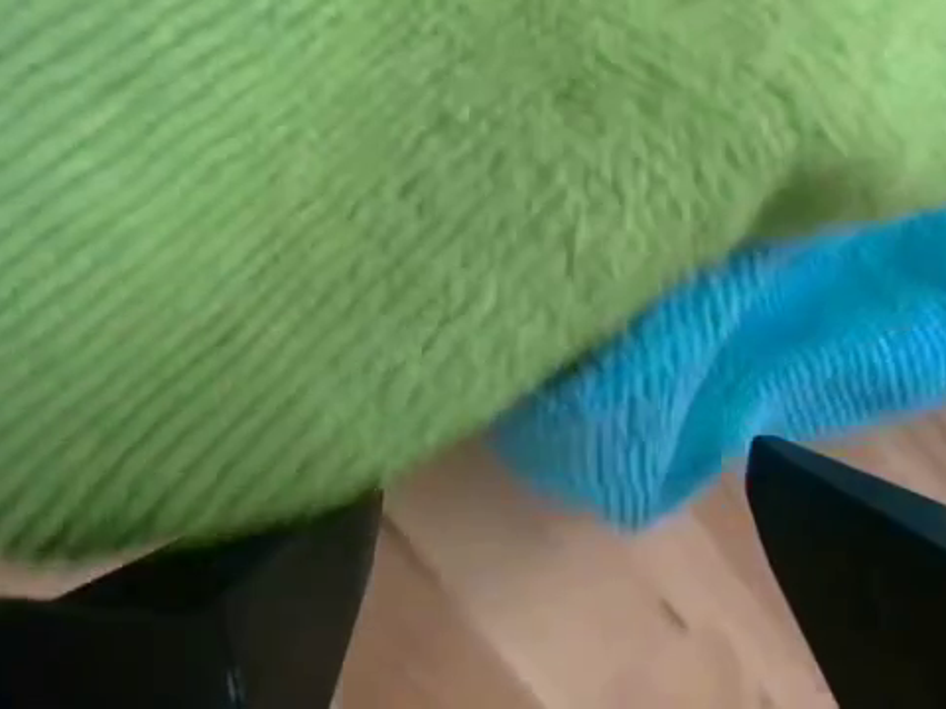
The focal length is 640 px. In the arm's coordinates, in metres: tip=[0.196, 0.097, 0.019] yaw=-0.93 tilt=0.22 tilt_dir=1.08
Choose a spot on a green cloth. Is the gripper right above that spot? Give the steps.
Green cloth: at (267, 223)
Spot straight below the gripper: (573, 438)
Error right in the image: about -0.039 m
Error up in the image: about 0.039 m
Image right, in the arm's axes = (cos(yaw), sin(yaw)) = (cos(-0.93), sin(-0.93)) = (0.598, -0.802)
Image up, in the arm's axes = (-sin(yaw), cos(yaw)) = (0.802, 0.598)
Move = error right * image right + error up * image up = -0.039 * (0.598, -0.802) + 0.039 * (0.802, 0.598) = (0.008, 0.055) m
Target = tip + move = (0.196, 0.097) + (0.008, 0.055) = (0.204, 0.152) m
Distance to move = sqrt(0.008^2 + 0.055^2) = 0.056 m
Lined up (within 0.02 m)? 0.056 >= 0.02, so no
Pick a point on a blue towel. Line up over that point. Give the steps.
Blue towel: at (852, 325)
Spot straight below the gripper: (573, 438)
Error right in the image: about 0.058 m
Error up in the image: about 0.021 m
Image right, in the arm's axes = (cos(yaw), sin(yaw)) = (cos(-0.93), sin(-0.93)) = (0.598, -0.802)
Image up, in the arm's axes = (-sin(yaw), cos(yaw)) = (0.802, 0.598)
Move = error right * image right + error up * image up = 0.058 * (0.598, -0.802) + 0.021 * (0.802, 0.598) = (0.052, -0.034) m
Target = tip + move = (0.196, 0.097) + (0.052, -0.034) = (0.248, 0.063) m
Distance to move = sqrt(0.052^2 + (-0.034)^2) = 0.062 m
Lined up to begin with (within 0.02 m)? 0.062 >= 0.02, so no
